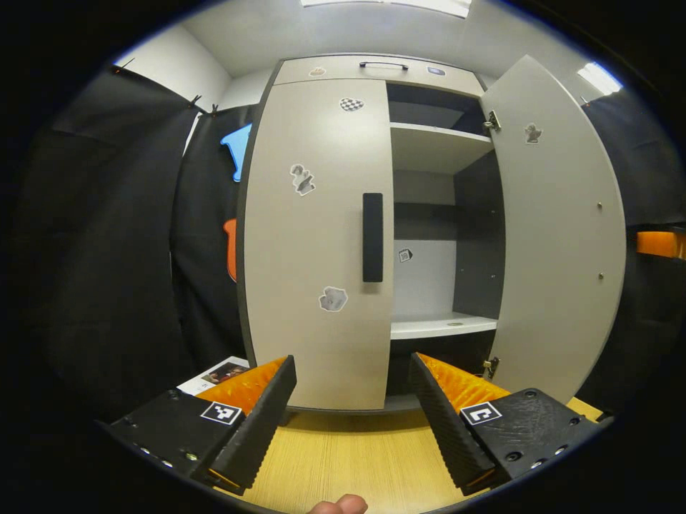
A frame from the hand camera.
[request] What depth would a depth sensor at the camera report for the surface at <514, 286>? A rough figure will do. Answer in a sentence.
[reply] The range from the camera to the surface at <514, 286> is 339 millimeters.
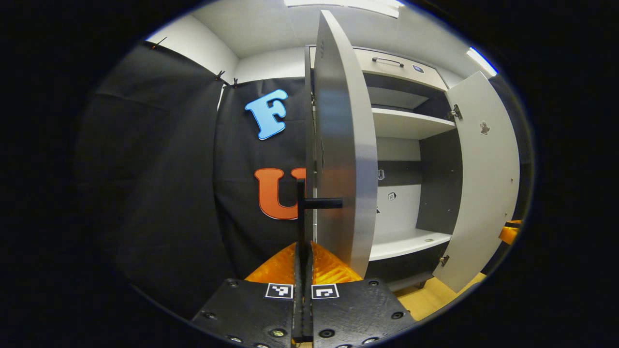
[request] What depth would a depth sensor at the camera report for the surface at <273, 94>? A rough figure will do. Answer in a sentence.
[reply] The range from the camera to the surface at <273, 94> is 690 millimeters.
